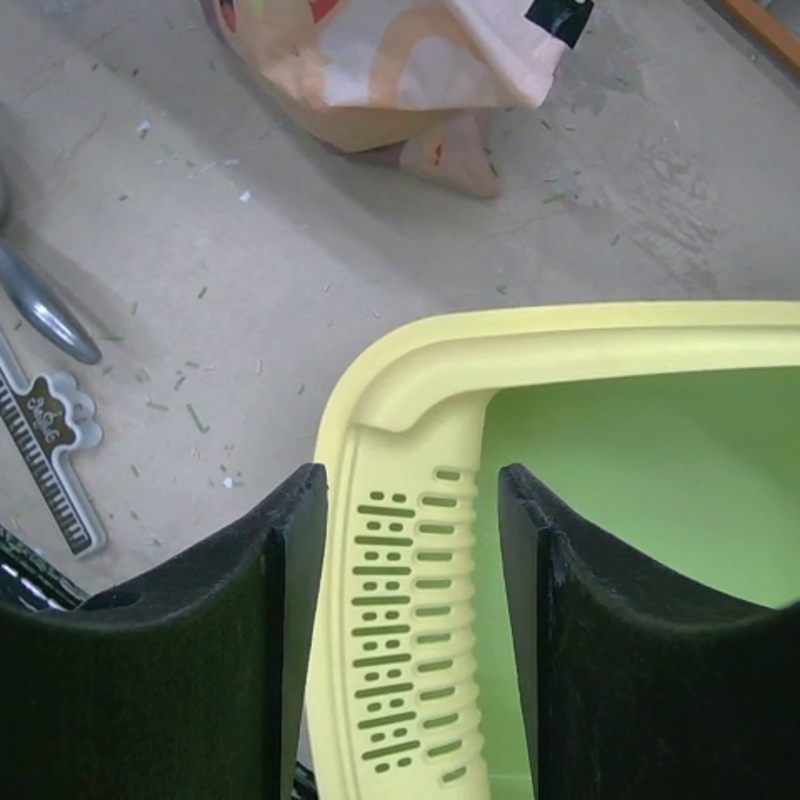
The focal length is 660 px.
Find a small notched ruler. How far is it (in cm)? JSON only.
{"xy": [45, 412], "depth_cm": 35.1}
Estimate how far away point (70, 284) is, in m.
0.369
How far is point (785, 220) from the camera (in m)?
0.395
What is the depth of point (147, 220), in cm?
37.3
